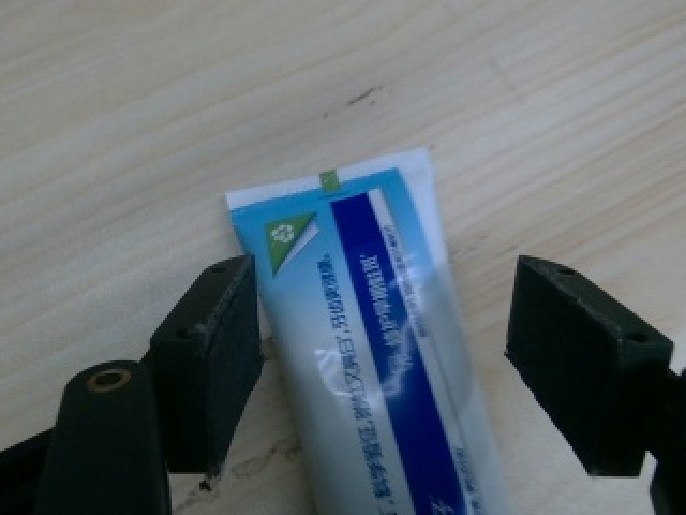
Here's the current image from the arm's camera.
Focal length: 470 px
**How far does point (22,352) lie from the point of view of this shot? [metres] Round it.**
0.13 metres.

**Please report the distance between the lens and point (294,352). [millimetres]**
124 millimetres.

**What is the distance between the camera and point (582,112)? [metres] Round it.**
0.15 metres.

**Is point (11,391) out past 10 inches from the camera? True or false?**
False.

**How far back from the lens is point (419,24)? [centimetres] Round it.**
16 centimetres.

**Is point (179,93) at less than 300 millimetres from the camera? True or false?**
True.

